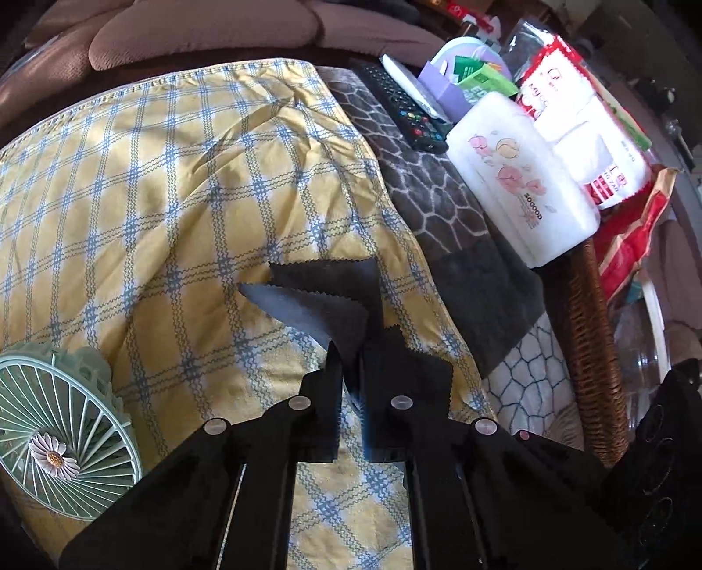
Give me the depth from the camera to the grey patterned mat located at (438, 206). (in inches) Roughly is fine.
8
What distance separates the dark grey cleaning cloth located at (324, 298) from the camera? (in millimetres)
122
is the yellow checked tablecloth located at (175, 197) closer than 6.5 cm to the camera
Nope
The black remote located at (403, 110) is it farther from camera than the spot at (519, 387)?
Yep
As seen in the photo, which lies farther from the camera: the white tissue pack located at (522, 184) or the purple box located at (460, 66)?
purple box
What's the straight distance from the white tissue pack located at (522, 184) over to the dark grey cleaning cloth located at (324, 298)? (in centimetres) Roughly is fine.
20
